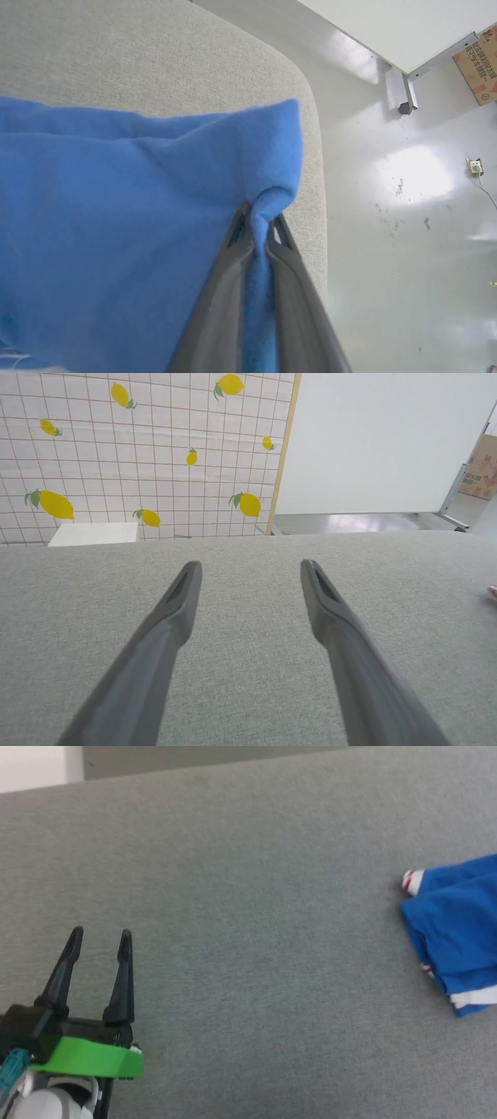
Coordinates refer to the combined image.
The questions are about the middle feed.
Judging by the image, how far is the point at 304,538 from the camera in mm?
397

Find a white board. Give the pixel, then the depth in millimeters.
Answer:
(387, 440), 1112 millimeters

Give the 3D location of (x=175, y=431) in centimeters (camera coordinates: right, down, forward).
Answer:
(-20.7, -36.0, 68.7)

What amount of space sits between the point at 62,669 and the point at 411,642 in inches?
11.27

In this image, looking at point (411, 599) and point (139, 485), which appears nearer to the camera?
point (411, 599)

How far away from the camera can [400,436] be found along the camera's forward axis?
3.666ft

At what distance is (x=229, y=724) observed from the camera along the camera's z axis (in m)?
0.159

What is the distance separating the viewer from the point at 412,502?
139.0cm

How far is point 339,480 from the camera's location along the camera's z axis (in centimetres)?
116.2

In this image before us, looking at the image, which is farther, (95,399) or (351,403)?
(351,403)

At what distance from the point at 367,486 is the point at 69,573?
1.294 m

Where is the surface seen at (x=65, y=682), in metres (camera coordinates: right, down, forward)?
(-0.123, 0.083, 0.165)

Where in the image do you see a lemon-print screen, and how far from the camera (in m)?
(92,451), 0.655 m

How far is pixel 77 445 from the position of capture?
63.6cm

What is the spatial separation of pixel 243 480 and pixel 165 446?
10.41 inches

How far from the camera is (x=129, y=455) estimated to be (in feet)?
2.256

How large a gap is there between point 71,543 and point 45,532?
15.1 centimetres

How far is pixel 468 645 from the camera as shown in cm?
24.1
